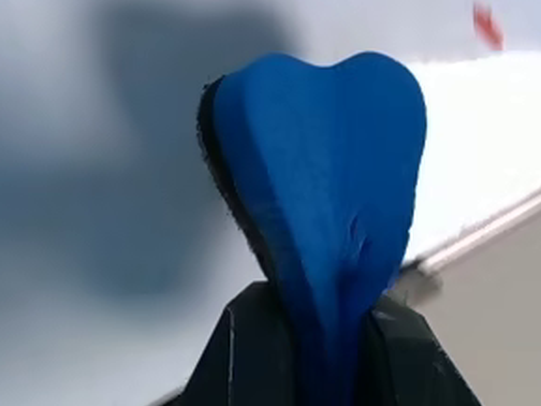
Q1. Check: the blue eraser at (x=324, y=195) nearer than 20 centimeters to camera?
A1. yes

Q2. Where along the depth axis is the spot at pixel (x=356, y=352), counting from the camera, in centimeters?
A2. 10.7 centimeters

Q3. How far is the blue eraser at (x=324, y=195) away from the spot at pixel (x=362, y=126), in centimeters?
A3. 1.2 centimeters

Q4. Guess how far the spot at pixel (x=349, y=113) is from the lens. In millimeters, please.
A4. 107 millimeters

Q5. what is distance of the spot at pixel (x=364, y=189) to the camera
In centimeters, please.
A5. 10.8 centimeters

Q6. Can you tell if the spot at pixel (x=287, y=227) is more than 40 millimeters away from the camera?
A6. yes

